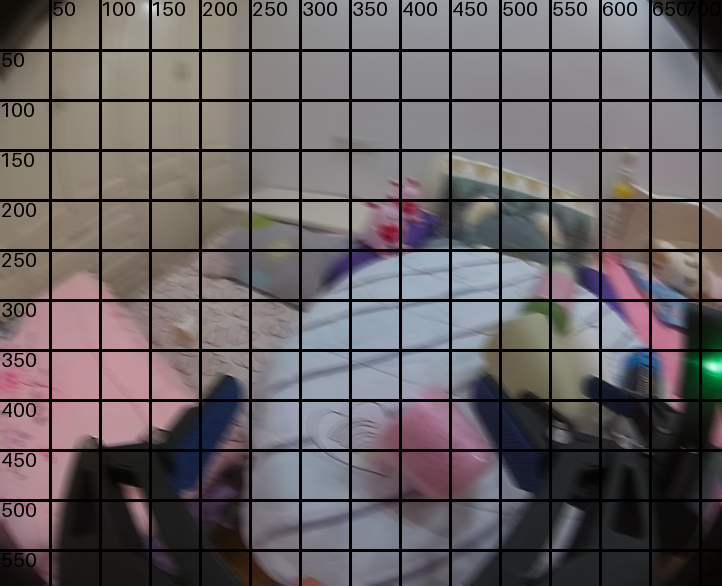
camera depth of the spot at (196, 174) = 1397 millimeters
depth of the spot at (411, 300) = 335 millimeters
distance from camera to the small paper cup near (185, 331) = 781 millimeters
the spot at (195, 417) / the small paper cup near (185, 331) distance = 868 millimeters
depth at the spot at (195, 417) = 74 millimeters
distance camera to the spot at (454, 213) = 960 millimeters
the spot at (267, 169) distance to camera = 1525 millimeters
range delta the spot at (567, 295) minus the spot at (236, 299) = -716 millimeters
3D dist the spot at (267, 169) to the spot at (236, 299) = 967 millimeters
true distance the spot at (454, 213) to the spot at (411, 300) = 762 millimeters
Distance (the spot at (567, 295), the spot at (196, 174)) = 1835 millimeters
